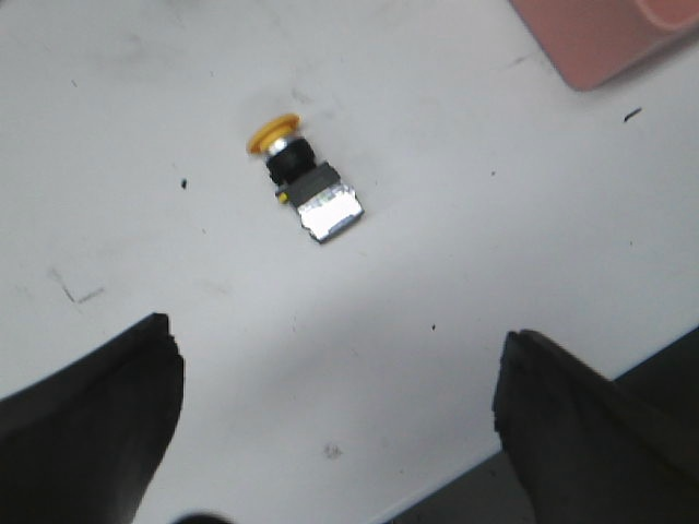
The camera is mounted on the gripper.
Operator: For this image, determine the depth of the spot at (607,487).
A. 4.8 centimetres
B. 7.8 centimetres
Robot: B
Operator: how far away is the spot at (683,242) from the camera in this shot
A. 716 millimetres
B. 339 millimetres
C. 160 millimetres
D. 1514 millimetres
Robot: B
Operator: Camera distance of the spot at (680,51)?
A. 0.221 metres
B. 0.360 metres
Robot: B
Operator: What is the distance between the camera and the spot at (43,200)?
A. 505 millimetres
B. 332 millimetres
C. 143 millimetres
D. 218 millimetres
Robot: B
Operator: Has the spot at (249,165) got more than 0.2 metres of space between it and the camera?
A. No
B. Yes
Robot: B
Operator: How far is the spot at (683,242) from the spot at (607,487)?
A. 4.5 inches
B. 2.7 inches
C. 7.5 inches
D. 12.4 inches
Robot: D
